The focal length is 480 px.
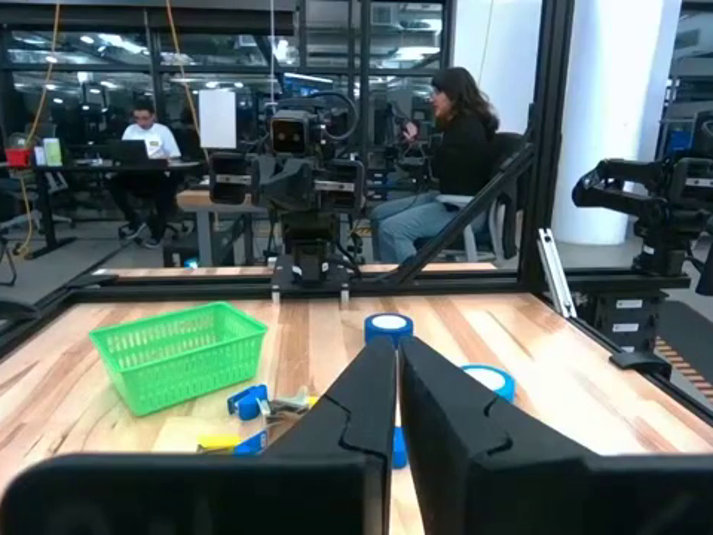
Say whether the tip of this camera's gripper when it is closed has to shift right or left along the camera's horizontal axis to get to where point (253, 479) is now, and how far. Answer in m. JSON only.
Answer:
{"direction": "left", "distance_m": 0.017}

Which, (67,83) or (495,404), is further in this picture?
(67,83)

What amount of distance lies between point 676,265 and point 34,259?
442.5cm

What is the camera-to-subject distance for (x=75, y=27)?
4363mm

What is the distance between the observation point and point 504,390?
1.474 feet

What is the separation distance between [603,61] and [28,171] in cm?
462.3

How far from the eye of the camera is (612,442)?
0.41 meters

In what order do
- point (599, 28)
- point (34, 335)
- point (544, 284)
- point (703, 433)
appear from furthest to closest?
point (599, 28)
point (544, 284)
point (34, 335)
point (703, 433)

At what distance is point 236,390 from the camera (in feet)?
1.60

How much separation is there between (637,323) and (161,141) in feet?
12.21

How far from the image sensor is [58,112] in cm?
447.9

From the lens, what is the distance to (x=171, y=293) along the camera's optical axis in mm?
748

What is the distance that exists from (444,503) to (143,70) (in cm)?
513.9

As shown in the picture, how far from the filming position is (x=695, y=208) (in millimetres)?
759

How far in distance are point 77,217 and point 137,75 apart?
1.47 meters

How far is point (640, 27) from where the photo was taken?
143.30 inches

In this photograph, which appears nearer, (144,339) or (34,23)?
(144,339)

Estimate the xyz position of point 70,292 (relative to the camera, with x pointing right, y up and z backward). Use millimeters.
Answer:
(-436, -37, -726)

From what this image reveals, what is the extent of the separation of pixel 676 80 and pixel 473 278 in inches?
196.77

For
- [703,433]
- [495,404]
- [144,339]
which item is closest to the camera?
[495,404]

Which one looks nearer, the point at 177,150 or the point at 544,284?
the point at 544,284

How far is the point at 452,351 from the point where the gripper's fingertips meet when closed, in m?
0.49

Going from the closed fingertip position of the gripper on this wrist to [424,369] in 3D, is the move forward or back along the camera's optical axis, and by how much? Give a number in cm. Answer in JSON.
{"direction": "back", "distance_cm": 2.3}

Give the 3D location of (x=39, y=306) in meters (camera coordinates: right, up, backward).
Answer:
(-0.441, -0.055, -0.661)

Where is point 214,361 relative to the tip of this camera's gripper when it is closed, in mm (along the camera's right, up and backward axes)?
(-148, -72, -359)

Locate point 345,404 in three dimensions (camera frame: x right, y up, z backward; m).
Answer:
(-0.002, -0.020, -0.071)

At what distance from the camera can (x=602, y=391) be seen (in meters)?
0.49
